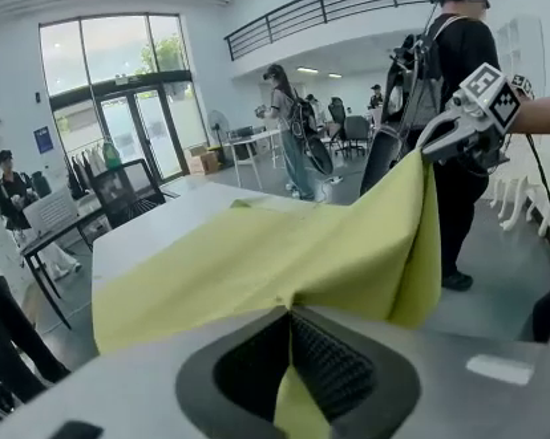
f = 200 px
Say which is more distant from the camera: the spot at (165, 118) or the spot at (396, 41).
The spot at (165, 118).
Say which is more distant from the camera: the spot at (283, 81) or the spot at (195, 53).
The spot at (195, 53).
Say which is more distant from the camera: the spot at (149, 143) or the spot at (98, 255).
The spot at (149, 143).
